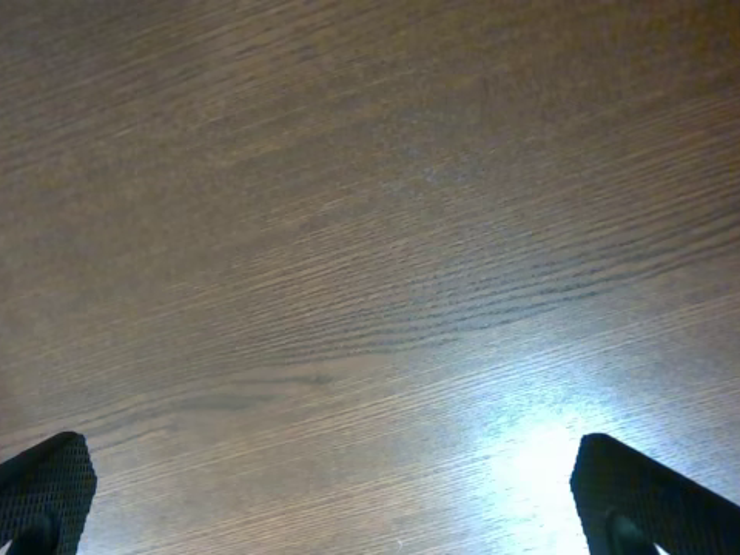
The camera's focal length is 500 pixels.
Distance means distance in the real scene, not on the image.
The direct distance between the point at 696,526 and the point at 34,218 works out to 12.2 in.
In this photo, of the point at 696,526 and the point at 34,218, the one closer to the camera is the point at 696,526.
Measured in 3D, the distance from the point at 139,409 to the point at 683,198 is 13.0 in.
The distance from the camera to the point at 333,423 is 11.7 in.
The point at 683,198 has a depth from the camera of 11.1 in.
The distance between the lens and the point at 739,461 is 12.4 in.
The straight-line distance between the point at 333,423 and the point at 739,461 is 9.5 in.
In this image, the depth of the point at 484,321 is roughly 11.4 in.
